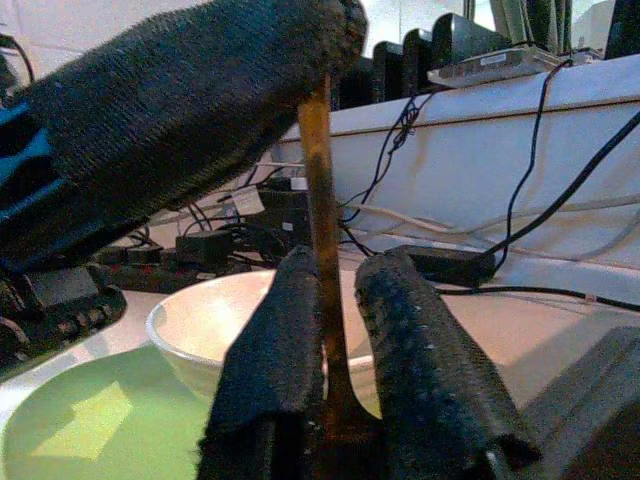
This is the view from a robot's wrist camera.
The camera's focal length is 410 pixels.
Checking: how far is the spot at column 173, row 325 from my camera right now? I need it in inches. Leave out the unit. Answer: 9.7
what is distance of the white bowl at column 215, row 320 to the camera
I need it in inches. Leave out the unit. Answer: 10.5
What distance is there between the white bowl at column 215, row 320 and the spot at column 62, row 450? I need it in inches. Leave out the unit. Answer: 4.1
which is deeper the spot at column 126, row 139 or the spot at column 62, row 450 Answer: spot at column 62, row 450
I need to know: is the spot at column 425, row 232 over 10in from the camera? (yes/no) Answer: yes
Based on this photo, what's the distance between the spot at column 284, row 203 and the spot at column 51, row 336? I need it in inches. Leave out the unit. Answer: 22.6
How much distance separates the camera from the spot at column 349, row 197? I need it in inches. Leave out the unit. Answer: 26.9
